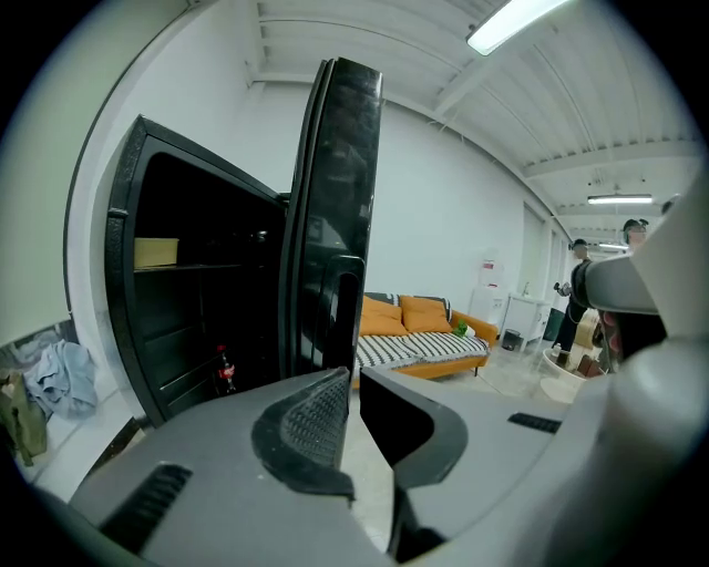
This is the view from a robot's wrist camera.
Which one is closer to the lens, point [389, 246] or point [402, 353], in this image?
point [402, 353]

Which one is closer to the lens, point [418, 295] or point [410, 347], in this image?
point [410, 347]

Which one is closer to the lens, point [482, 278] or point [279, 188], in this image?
point [279, 188]

